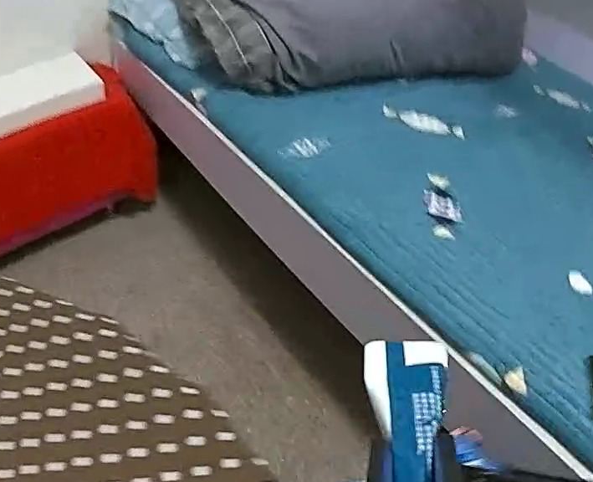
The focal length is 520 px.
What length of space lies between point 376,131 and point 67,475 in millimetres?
872

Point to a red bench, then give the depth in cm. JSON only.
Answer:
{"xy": [1, 183], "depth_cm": 104.6}

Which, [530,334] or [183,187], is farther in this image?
[183,187]

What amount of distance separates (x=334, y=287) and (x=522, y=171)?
44.2 cm

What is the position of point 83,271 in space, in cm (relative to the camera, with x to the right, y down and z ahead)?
(-53.5, 5.7, 120.5)

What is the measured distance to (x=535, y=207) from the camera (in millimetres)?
815

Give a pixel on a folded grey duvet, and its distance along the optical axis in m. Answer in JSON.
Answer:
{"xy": [343, 0], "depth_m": 0.979}

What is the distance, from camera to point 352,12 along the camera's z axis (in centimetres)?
98.8

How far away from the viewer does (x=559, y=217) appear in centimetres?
80.3

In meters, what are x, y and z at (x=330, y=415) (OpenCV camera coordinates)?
(0.061, 0.335, 0.953)

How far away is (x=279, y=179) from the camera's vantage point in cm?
83.0

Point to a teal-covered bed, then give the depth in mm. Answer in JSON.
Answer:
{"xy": [569, 233], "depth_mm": 768}

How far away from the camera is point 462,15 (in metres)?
1.122

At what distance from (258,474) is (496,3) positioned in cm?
131.3

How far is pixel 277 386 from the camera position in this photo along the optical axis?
1.001 meters

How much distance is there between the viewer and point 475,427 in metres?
0.596

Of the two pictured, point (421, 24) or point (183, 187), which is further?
point (183, 187)

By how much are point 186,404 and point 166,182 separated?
136.4 cm

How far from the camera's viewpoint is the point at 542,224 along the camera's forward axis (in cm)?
77.8

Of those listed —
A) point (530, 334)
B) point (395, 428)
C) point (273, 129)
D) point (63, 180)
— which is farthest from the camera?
point (63, 180)
